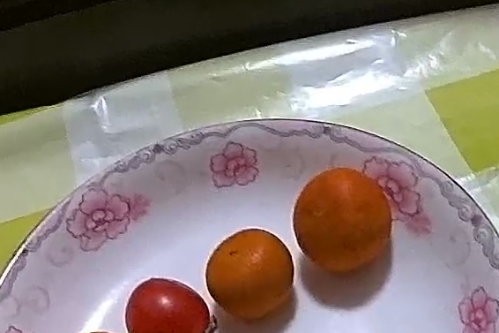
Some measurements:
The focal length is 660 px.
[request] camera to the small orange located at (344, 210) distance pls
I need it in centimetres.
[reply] 22.0
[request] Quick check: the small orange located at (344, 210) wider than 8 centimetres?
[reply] No
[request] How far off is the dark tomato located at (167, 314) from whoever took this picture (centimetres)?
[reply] 21.3
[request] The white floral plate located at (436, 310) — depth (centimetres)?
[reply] 21.8
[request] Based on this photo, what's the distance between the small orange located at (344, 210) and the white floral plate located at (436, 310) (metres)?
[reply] 0.046
